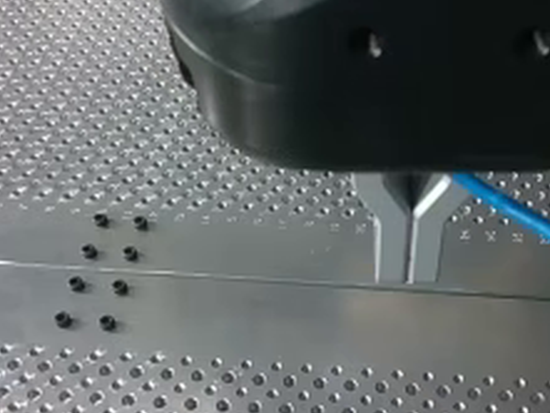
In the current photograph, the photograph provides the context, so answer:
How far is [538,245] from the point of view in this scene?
1.811 feet

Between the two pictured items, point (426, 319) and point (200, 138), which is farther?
point (200, 138)

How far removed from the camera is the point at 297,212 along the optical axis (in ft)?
1.93

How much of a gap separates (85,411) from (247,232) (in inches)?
6.78

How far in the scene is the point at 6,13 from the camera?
0.78m

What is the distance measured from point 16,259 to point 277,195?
0.646 ft

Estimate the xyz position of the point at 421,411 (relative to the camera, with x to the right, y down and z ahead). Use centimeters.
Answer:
(9.2, 13.0, 46.9)

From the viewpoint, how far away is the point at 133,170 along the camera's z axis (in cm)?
62.8

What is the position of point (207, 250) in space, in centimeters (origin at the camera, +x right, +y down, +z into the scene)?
(-5.0, 3.2, 56.8)

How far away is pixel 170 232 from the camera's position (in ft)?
1.91

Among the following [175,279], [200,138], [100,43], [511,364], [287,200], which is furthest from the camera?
[100,43]

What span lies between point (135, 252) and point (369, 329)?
18.2 cm

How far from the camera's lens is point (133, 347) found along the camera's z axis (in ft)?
1.69

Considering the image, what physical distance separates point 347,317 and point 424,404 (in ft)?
0.27

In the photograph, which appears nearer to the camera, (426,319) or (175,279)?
(426,319)

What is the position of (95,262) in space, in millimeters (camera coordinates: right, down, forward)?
(-129, 41, 565)

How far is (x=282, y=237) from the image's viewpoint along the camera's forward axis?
57.1cm

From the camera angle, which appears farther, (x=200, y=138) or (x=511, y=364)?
(x=200, y=138)

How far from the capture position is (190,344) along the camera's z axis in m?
0.51

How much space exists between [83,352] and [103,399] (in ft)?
0.13

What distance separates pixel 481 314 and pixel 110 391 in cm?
25.2

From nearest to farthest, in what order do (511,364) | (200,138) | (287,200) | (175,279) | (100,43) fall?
(511,364)
(175,279)
(287,200)
(200,138)
(100,43)

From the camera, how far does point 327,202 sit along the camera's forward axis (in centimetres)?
59.3
